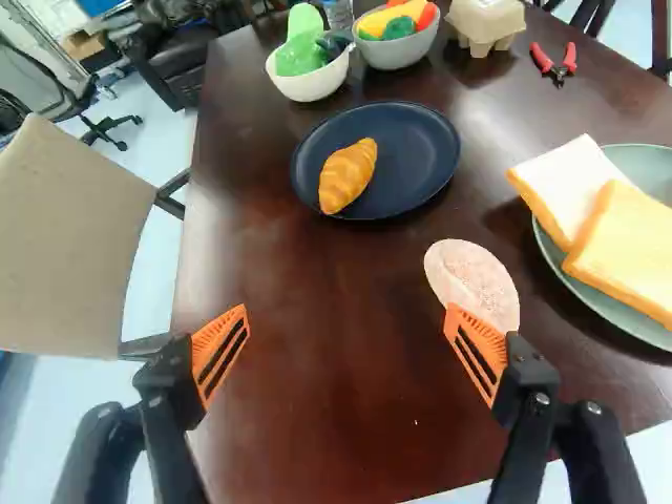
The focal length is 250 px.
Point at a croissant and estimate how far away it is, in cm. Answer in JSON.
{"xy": [347, 174], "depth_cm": 32.8}
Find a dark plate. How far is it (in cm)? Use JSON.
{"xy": [422, 162], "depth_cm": 37.1}
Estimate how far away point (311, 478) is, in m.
0.222
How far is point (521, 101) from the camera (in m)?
0.394
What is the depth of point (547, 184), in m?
0.270
